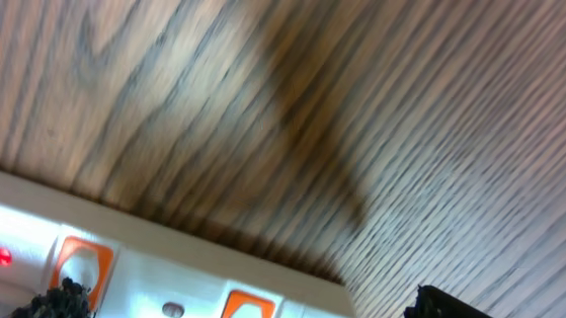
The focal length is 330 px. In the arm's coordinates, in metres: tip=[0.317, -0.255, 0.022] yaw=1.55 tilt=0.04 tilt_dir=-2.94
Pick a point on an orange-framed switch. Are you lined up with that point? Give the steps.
Orange-framed switch: at (246, 305)
Where the gripper would land: (256, 259)
Gap right in the picture ≈ -0.003 m
Gap up in the picture ≈ -0.010 m
Picture right, in the arm's axes = (cos(yaw), sin(yaw)) = (cos(1.55), sin(1.55)) = (0.021, 1.000)
Picture up, in the arm's axes = (-sin(yaw), cos(yaw)) = (-1.000, 0.021)
Move = gap right × picture right + gap up × picture up = -0.003 × (0.021, 1.000) + (-0.010) × (-1.000, 0.021) = (0.010, -0.003) m
Target = tip + move = (0.317, -0.255) + (0.010, -0.003) = (0.327, -0.258) m
Length of the move = √(0.010² + (-0.003)²) = 0.010 m
Lined up (within 0.02 m)? 0.010 < 0.02, so yes
